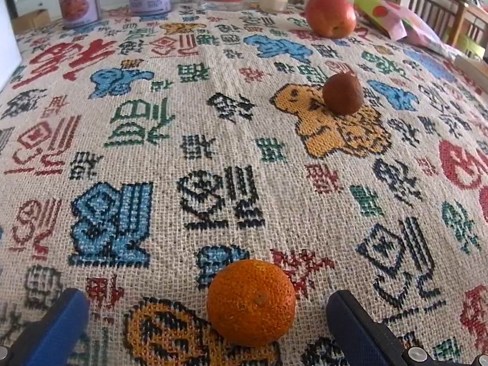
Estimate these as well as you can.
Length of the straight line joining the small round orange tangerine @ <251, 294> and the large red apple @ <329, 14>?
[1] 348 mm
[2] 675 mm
1
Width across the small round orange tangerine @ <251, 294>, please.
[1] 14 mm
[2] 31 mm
2
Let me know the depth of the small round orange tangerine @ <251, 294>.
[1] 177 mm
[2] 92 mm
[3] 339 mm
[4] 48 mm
2
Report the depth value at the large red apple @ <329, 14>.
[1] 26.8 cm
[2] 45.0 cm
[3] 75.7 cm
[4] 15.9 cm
1
